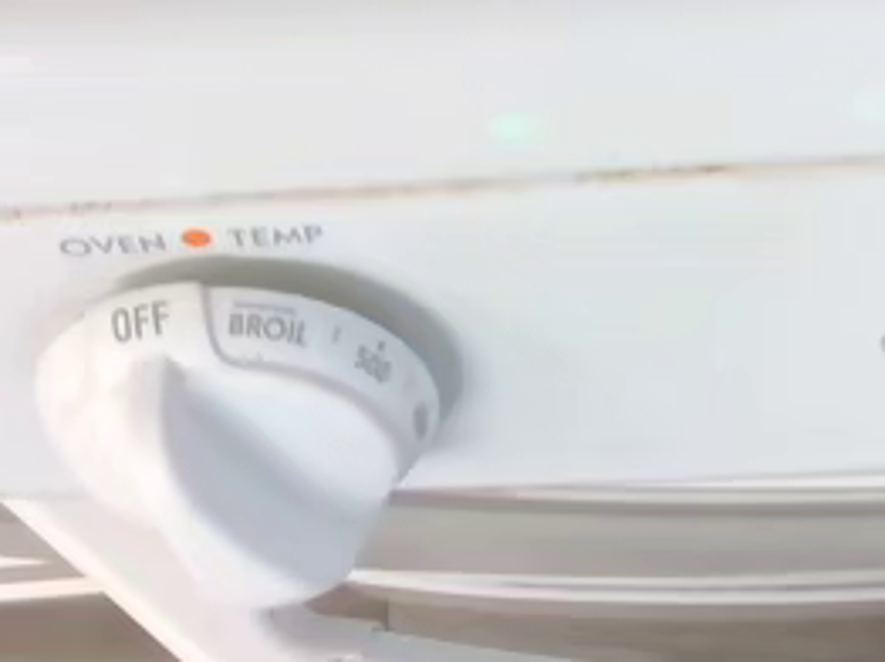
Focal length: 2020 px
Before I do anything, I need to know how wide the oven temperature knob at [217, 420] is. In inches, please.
Close to 1.6 inches.
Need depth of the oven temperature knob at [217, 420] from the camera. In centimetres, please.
Approximately 29.5 centimetres.
